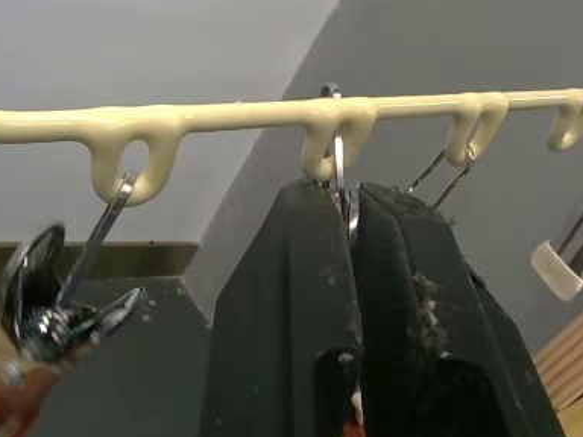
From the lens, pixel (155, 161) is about 10.0 cm away.
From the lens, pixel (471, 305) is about 7.1 cm away.
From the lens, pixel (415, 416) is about 6.7 cm away.
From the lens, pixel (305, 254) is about 7.5 cm away.
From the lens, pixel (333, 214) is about 8.4 cm away.
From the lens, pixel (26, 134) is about 9.3 cm away.
